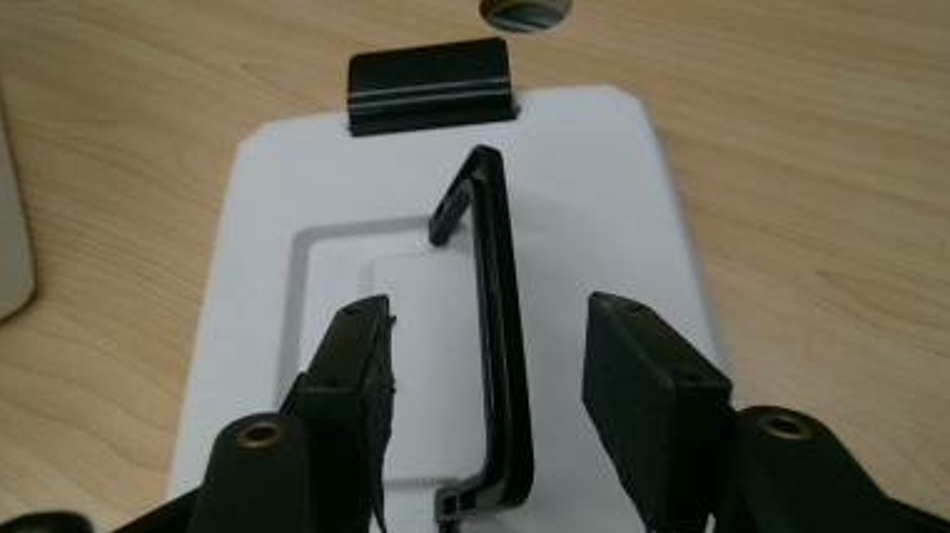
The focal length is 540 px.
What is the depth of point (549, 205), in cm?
19.9
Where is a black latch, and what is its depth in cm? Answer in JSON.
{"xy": [430, 83], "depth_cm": 21.4}
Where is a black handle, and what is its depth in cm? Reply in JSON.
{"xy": [492, 347], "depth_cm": 13.4}
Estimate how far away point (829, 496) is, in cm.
5.7
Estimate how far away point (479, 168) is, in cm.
16.1
